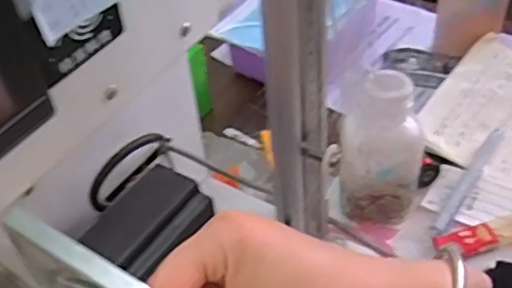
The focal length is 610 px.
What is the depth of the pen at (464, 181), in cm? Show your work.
Opposite edges: (501, 129), (435, 231)
Real size parallel to the image plane ≈ 10.5 cm
Apparent size = √((501 - 435)² + (231 - 129)²) = 121 px
Depth = focal length × real size / apparent size = 610 × 10.5 / 121 = 52.9 cm
